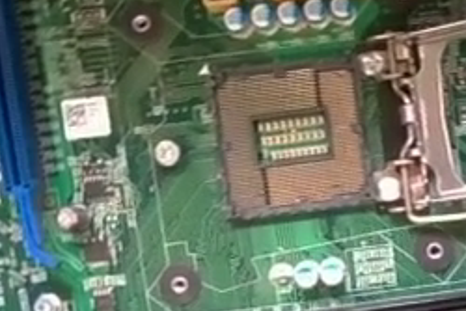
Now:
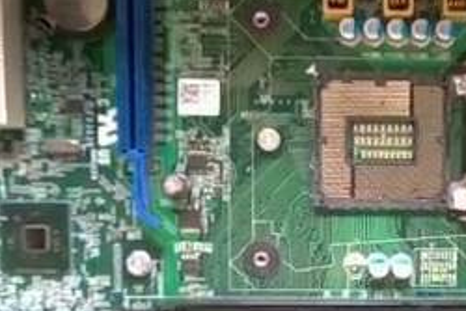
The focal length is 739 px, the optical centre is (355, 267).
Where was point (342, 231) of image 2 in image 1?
[263, 242]
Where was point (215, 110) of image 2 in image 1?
[106, 130]
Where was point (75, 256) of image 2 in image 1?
out of view
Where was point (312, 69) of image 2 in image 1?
[205, 70]
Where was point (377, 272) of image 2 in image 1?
[305, 282]
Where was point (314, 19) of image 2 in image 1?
[199, 14]
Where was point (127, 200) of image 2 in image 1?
[24, 240]
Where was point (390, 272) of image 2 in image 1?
[320, 280]
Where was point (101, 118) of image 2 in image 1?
out of view
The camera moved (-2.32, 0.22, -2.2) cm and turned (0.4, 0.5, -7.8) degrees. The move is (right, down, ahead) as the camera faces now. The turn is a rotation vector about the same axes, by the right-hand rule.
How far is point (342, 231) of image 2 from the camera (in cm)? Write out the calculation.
Same point in image 1: (263, 242)
Lens distortion: small
Corrected for the turn = (263, 242) rotated by (-0.4, -0.5, 7.8) degrees = (260, 234)
Shift in x = 260 − 342 = -82 px
Pixels from centre = 260 − 355 = -95 px
Depth = (focal length × move right − pixels from centre × move ahead) ÷ shift = (739 × (-2.32) − (-95) × (-2.2)) ÷ (-82) = (-1714.48 − 209) ÷ (-82) = -1923.48 ÷ (-82) = 23.5 cm
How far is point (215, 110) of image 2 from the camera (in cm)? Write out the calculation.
Same point in image 1: (106, 130)
Lens distortion: small
Corrected for the turn = (106, 130) rotated by (-0.4, -0.5, 7.8) degrees = (120, 102)
Shift in x = 120 − 215 = -95 px
Pixels from centre = 120 − 355 = -235 px
Depth = (focal length × move right − pixels from centre × move ahead) ÷ shift = (739 × (-2.32) − (-235) × (-2.2)) ÷ (-95) = (-1714.48 − 517) ÷ (-95) = -2231.48 ÷ (-95) = 23.5 cm
